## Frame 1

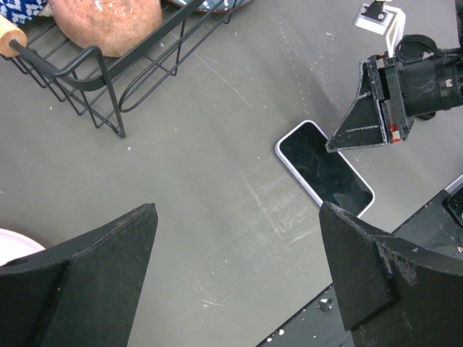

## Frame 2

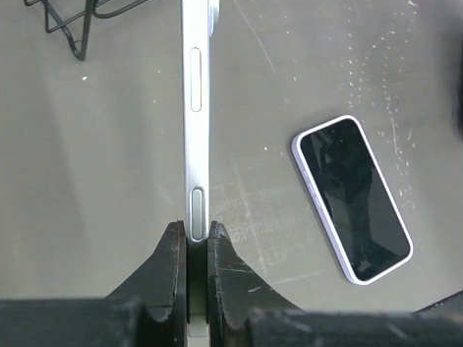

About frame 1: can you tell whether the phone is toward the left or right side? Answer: right
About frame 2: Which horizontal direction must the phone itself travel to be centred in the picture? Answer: left
